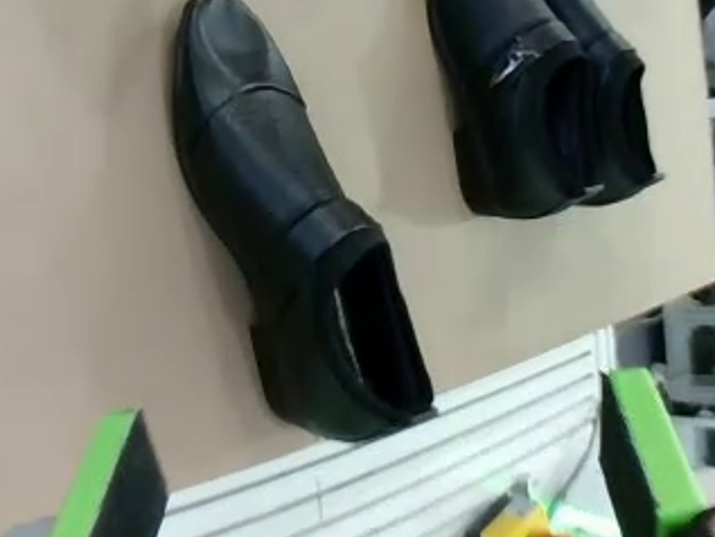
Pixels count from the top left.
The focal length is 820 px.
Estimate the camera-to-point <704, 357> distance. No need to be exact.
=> 2773 millimetres
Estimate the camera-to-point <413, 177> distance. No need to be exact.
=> 600 millimetres
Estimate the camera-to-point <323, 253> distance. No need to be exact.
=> 420 millimetres
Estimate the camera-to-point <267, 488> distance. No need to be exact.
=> 682 millimetres
